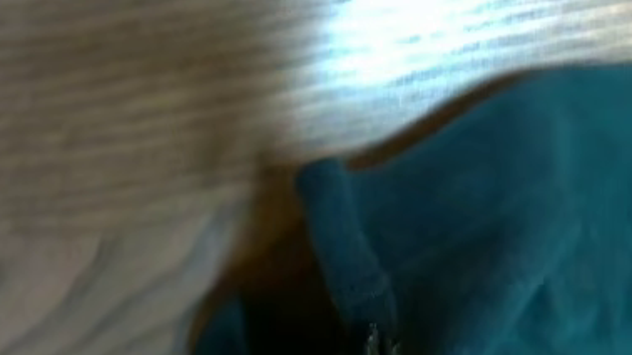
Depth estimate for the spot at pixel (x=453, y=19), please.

140 millimetres

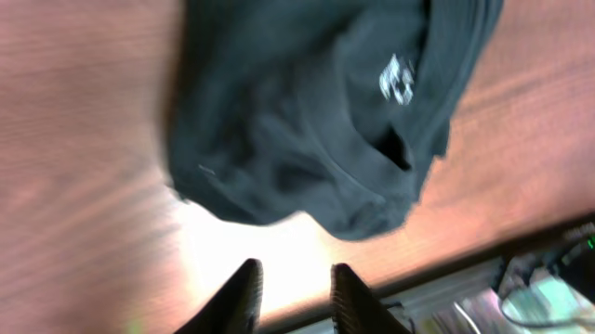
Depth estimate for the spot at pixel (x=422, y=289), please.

326 millimetres

